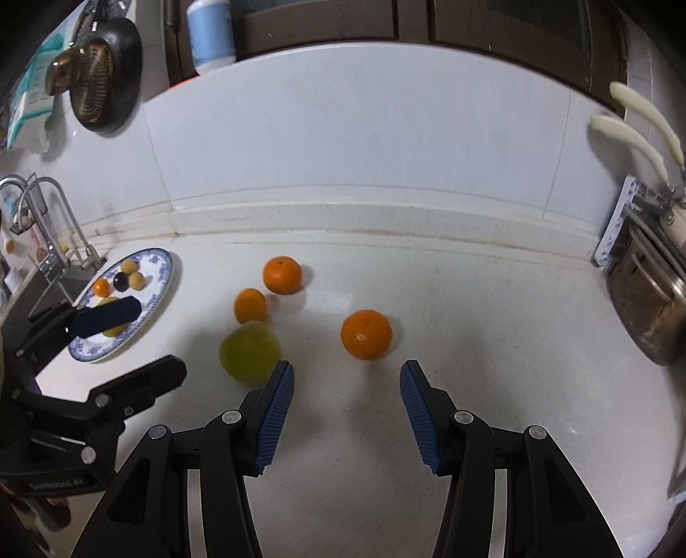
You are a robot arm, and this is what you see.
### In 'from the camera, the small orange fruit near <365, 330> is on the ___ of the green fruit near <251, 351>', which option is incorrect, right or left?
left

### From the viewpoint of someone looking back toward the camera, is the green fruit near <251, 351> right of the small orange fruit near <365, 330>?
yes

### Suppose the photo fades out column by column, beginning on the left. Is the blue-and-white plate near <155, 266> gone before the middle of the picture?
yes

